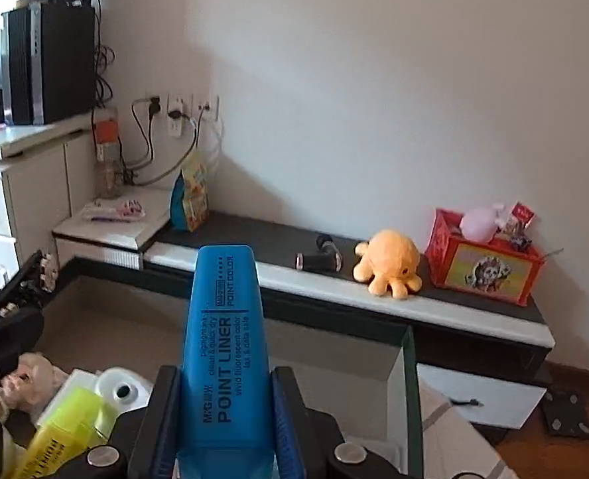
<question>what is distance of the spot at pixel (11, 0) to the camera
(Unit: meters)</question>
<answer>0.989 meters.</answer>
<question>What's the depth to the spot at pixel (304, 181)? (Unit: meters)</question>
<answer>1.310 meters.</answer>
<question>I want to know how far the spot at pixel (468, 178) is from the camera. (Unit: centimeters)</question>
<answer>122.7 centimeters.</answer>
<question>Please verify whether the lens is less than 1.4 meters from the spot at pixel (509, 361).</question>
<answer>Yes.</answer>
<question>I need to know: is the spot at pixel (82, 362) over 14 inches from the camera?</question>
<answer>No.</answer>
